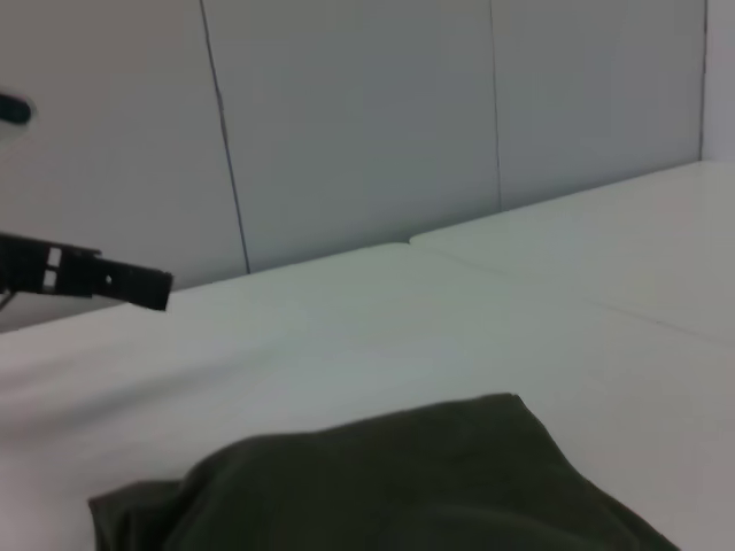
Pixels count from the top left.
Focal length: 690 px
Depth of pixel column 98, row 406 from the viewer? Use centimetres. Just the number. 53.7
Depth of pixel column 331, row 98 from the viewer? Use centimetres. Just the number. 86.9
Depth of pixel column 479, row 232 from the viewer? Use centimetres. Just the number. 91.1
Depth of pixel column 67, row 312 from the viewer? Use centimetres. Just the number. 78.2
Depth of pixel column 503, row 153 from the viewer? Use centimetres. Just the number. 101.0
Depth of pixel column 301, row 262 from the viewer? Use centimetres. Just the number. 89.9
